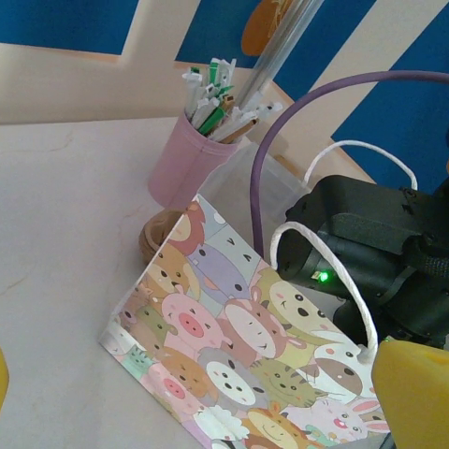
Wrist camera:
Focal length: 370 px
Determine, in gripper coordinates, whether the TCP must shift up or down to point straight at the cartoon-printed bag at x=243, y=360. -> Move the gripper down.
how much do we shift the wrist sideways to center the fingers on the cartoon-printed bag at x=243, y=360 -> Close to 4.7 cm right.
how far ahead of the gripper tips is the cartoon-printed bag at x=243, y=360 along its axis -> Still 15.1 cm.
